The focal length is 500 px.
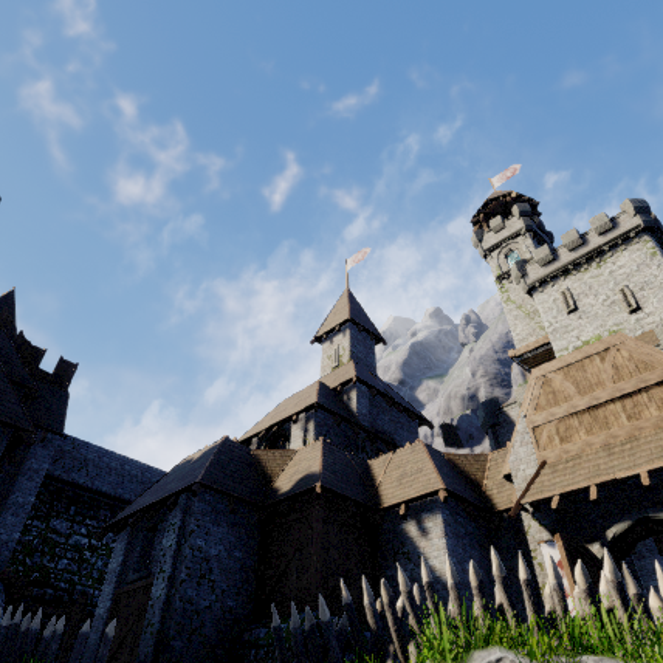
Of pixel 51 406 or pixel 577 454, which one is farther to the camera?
pixel 51 406

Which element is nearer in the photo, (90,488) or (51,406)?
(51,406)

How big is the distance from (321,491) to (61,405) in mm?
15506

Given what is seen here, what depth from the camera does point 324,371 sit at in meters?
37.0

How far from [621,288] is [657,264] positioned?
9.67 ft

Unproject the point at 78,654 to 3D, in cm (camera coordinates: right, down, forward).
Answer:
(-668, 838, 1373)

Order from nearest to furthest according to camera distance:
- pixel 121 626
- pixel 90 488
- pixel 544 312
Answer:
pixel 121 626, pixel 90 488, pixel 544 312

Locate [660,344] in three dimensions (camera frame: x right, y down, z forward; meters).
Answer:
(18.96, 0.57, 29.69)

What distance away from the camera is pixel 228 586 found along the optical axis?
1762cm

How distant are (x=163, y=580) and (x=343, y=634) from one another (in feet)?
26.0

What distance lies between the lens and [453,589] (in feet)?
34.5

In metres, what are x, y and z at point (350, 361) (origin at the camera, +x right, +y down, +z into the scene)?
(1.22, 1.80, 32.87)

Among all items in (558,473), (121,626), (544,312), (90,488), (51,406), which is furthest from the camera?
(544,312)

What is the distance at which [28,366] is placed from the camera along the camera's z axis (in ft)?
86.7

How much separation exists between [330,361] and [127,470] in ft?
50.3

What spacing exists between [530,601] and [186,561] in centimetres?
1129

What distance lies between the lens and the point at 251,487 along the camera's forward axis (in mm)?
20034

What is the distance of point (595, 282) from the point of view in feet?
133

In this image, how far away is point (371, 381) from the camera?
100ft

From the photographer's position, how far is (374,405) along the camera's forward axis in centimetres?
2970

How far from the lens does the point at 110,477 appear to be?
31.3 m

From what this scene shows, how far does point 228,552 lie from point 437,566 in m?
7.12

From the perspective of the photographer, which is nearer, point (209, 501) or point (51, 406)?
point (209, 501)
